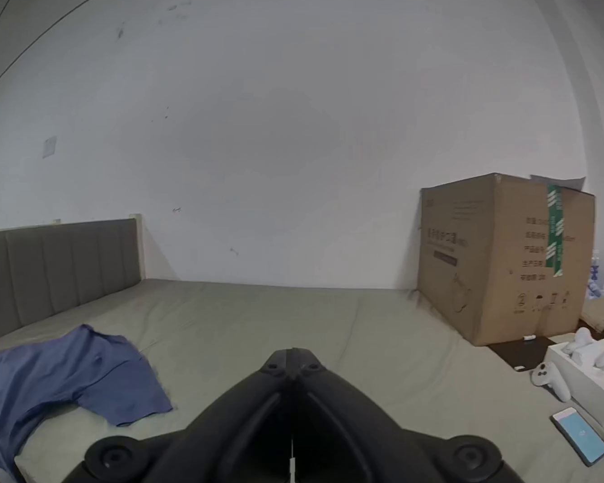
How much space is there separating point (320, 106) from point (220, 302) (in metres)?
1.024

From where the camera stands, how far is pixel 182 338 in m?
0.664

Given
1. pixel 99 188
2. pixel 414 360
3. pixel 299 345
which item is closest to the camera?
pixel 414 360

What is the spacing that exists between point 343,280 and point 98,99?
2.007m

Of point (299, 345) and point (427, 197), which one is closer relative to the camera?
point (299, 345)

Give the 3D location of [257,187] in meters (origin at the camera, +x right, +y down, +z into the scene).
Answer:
(-0.220, -0.270, 1.236)

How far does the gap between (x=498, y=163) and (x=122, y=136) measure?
2.201m

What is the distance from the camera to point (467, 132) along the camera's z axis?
3.570ft

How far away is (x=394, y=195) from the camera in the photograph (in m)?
1.179

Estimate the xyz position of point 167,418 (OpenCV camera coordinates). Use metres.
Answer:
(-0.240, 0.321, 0.348)

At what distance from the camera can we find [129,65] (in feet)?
3.921

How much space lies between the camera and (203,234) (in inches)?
50.67

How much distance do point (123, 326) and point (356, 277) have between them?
1028mm

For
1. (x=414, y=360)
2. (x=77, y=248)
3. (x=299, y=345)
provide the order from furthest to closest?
(x=77, y=248) > (x=299, y=345) > (x=414, y=360)

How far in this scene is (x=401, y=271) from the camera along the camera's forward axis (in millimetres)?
1216

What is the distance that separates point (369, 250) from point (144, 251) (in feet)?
4.140

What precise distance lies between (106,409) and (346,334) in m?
0.657

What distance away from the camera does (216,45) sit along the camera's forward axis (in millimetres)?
1159

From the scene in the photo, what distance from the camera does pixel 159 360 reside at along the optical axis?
1.752ft

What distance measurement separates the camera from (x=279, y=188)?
1.228m

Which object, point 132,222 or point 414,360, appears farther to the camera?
point 132,222

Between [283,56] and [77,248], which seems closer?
[77,248]

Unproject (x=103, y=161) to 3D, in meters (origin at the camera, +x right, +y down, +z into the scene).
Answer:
(-1.280, -0.531, 1.285)
